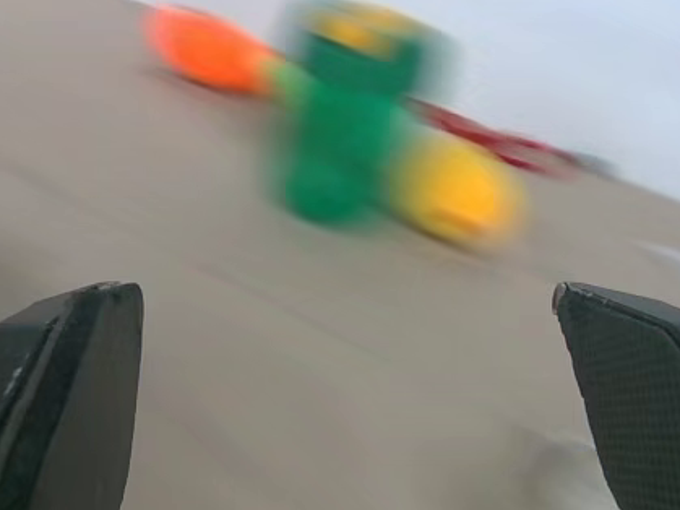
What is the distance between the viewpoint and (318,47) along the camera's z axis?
30.2 cm

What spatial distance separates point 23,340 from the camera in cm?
6.7

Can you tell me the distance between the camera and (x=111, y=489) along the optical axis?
0.08 meters

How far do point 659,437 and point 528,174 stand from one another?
46.3 cm

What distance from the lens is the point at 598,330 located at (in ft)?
0.31

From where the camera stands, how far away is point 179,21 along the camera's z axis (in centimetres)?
47.5

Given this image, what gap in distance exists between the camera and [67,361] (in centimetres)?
6.7

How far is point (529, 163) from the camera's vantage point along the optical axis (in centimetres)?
54.2

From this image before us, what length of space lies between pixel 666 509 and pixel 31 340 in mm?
76

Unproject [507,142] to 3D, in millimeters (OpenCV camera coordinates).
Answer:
(144, -98, 563)

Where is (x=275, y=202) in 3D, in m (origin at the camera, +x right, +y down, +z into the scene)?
(-0.038, -0.031, 0.369)

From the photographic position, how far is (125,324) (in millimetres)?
89

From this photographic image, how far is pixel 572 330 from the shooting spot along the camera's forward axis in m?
0.10

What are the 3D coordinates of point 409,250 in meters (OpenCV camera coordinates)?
(0.038, -0.002, 0.359)
